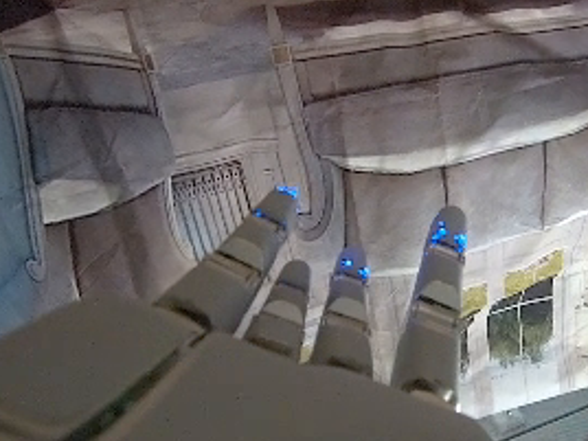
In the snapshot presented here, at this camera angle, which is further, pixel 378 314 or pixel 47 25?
pixel 378 314

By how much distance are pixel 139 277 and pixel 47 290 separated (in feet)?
0.364

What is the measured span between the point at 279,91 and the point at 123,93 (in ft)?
0.649

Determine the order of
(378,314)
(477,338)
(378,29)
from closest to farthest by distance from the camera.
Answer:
(378,29) < (378,314) < (477,338)

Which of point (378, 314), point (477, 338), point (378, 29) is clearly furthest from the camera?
point (477, 338)

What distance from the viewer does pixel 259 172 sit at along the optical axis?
2.506ft

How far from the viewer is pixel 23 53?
696 mm

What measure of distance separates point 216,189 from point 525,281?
1.784 feet

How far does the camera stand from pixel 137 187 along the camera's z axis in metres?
0.729

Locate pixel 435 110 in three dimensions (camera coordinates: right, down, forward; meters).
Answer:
(0.209, -0.147, 0.697)

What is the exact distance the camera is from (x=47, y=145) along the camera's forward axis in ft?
2.326

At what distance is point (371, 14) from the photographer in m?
0.687

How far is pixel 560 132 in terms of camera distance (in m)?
0.731

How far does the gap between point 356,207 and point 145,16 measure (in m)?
0.356

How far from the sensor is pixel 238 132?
0.748 m

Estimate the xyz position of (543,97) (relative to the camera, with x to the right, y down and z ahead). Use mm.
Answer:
(394, -180, 724)

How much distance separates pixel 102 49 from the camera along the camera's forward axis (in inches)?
27.48

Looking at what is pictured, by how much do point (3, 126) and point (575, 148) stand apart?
80.8 centimetres

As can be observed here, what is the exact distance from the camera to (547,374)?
2.983ft

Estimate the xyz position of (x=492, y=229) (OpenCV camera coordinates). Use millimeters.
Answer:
(329, 13, 762)

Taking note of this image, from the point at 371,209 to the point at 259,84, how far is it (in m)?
0.224

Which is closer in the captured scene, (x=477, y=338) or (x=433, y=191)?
(x=433, y=191)
